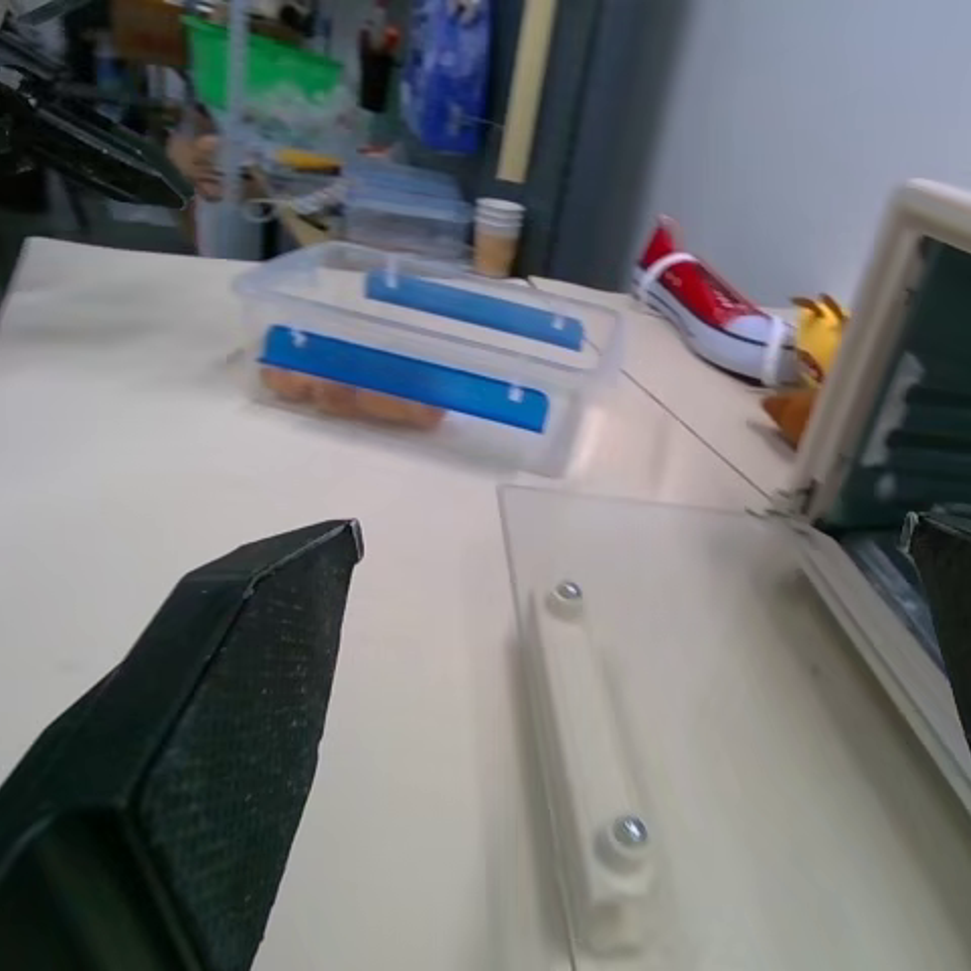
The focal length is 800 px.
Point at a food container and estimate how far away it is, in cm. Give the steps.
Pixel: (415, 348)
Opposite edges: (245, 302), (592, 398)
Size in the image = √((592 − 245)² + (398 − 302)²) = 360 px
Real size ≈ 18.1 cm
Depth = focal length × real size / size in the image = 800 × 18.1 / 360 = 40.2 cm
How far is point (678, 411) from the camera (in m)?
0.574
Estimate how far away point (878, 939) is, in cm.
22.6
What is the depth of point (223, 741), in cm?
6.6
